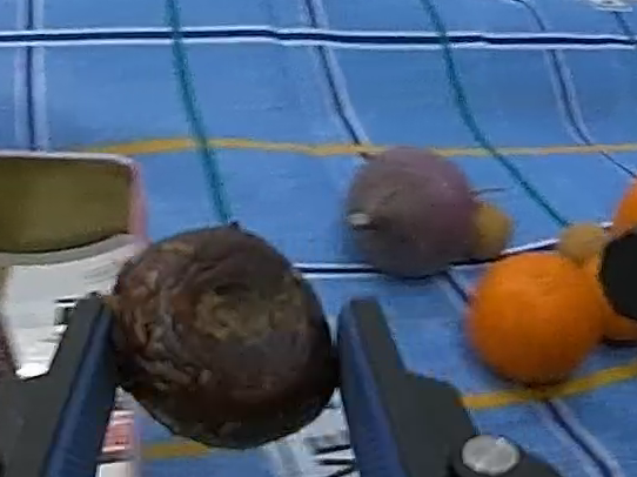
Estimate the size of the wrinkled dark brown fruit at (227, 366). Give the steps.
Actual size ≈ 3.6 cm
Edges: (183, 233), (255, 448)
Size in pixels = √((255 - 183)² + (448 - 233)²) = 227 px
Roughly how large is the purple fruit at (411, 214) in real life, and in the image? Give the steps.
Actual size ≈ 4.8 cm
Edges: (411, 148), (411, 276)
Size in pixels = 276 - 148 = 128 px
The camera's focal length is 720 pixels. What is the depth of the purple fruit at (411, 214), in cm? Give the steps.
Depth = focal length × actual size / size in pixels = 720 × 4.8 / 128 = 27.0 cm
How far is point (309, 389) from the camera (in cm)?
10.6
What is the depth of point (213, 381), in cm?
10.0
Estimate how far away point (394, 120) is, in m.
0.368
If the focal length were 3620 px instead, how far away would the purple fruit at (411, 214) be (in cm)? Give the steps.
Depth = focal length × actual size / size in pixels = 3620 × 4.8 / 128 = 135.8 cm
